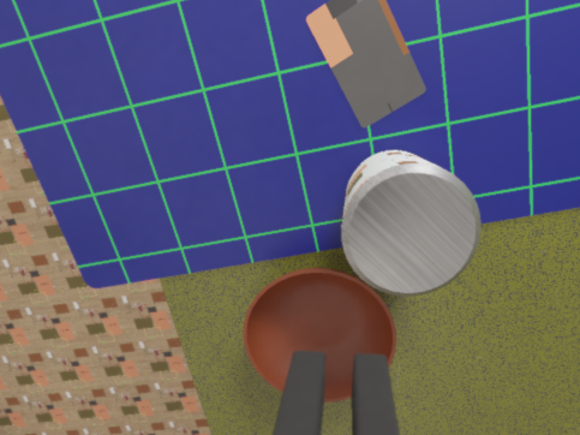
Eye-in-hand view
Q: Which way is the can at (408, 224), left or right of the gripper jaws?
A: right
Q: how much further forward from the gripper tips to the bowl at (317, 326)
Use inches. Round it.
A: 8 in
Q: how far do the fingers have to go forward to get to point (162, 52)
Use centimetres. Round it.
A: 21 cm
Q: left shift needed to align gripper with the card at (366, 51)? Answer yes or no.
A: no
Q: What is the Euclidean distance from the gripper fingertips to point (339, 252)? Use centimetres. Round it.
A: 21 cm
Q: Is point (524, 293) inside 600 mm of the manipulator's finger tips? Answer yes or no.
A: yes
